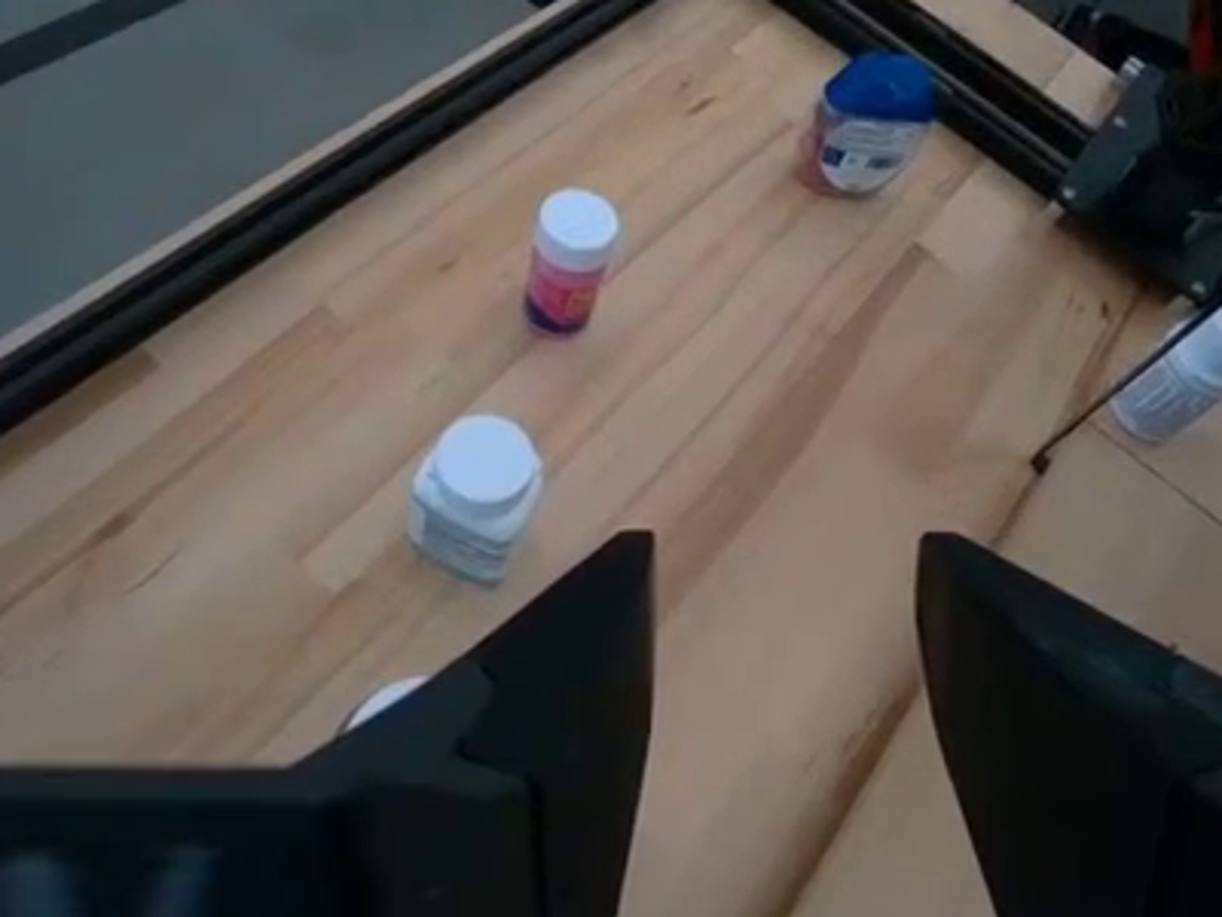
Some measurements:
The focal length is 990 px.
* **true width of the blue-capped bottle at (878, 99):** 6.7 cm
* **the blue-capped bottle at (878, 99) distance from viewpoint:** 58.4 cm
